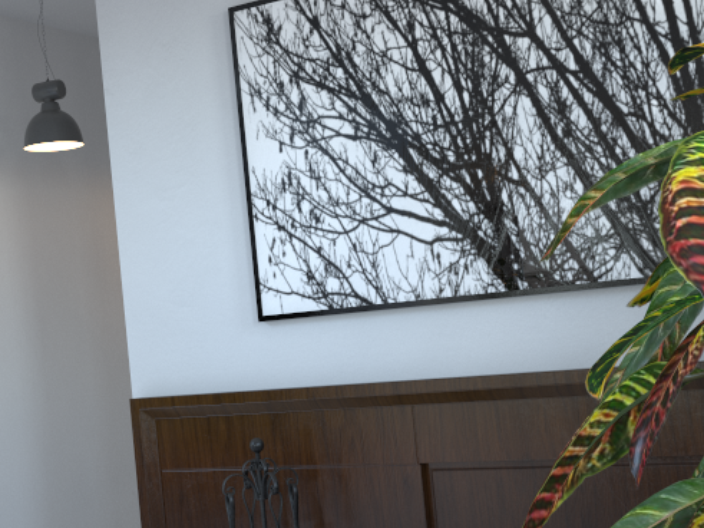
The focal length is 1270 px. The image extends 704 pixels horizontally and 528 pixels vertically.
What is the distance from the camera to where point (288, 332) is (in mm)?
5072

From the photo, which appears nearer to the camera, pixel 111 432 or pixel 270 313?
pixel 270 313

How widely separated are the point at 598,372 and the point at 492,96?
1.81m

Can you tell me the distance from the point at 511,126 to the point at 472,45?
34 cm

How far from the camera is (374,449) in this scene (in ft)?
16.0

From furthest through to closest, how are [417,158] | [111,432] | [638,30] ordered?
[111,432] → [417,158] → [638,30]

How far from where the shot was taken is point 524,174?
4.60m

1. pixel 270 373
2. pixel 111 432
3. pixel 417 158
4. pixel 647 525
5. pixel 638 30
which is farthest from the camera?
pixel 111 432

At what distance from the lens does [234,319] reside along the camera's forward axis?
17.0ft

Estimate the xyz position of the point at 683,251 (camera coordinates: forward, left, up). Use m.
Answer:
(2.51, -0.63, 0.02)

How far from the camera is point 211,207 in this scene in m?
5.24

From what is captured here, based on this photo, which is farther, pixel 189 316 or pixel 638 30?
pixel 189 316

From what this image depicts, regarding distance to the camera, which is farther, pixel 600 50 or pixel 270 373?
pixel 270 373

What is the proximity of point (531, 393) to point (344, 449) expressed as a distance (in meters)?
0.79

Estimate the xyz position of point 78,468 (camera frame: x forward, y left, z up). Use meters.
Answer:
(7.02, 1.54, -1.15)

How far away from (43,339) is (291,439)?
2370 millimetres

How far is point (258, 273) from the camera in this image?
5.10m

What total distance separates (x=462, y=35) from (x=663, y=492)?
201 cm

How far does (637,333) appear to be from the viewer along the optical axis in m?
3.12

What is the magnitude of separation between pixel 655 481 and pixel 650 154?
5.99 feet

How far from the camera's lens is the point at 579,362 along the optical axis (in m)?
4.55

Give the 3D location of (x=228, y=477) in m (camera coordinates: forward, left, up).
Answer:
(4.79, 0.47, -0.81)

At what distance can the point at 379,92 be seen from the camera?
4.85m
